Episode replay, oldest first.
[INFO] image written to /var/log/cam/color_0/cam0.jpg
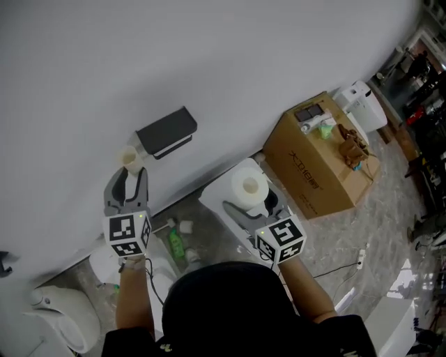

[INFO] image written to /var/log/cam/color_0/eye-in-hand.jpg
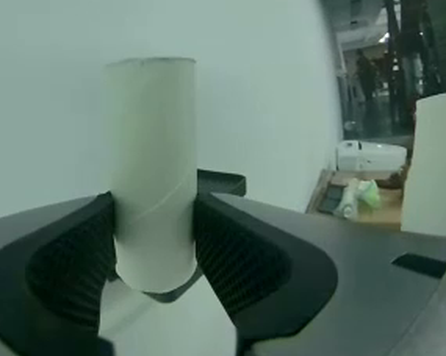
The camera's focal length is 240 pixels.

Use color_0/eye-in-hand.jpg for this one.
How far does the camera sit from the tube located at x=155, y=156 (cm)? Roughly 8.9 centimetres.
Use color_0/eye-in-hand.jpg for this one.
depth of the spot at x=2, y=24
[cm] Roughly 11.3 centimetres.
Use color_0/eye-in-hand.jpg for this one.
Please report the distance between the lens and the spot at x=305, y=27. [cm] Roughly 138.2 centimetres.
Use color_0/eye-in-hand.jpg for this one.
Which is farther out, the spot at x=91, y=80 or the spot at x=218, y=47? The spot at x=218, y=47.
